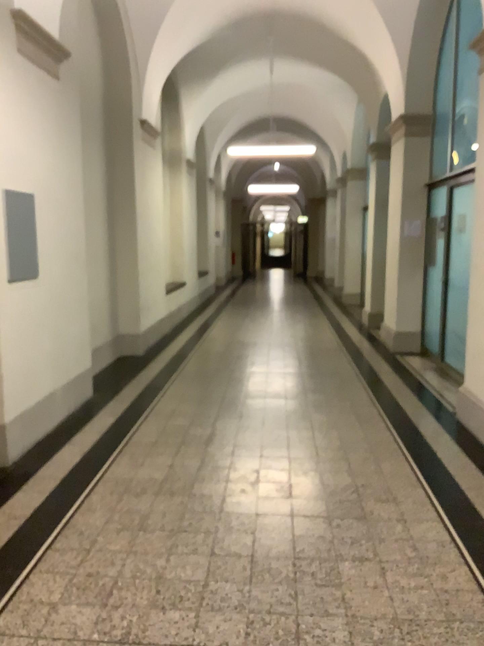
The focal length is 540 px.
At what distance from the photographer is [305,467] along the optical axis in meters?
3.65

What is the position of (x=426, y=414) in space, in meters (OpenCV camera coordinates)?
(1.59, 0.84, 4.67)

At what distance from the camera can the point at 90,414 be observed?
15.3 feet

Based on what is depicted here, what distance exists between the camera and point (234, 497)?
10.6ft

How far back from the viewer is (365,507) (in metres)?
3.10

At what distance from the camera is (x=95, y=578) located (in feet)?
8.03

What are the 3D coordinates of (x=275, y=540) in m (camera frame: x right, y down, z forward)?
(0.17, 1.14, 2.77)

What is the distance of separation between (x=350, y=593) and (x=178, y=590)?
744 mm

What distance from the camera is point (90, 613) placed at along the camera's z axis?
2229 millimetres

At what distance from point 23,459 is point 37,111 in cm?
250

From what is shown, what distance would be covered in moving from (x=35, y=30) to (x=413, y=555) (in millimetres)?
4166

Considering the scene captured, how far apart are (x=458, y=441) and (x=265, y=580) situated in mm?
2233

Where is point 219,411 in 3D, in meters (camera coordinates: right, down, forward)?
(-0.19, 0.83, 4.73)

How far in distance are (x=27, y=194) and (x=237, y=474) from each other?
2382 millimetres

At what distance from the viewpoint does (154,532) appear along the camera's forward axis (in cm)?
282

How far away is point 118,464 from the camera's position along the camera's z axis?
3.66 metres

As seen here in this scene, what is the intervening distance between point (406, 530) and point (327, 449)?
1121 mm

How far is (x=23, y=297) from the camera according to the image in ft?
12.4

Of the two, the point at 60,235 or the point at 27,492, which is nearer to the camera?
the point at 27,492
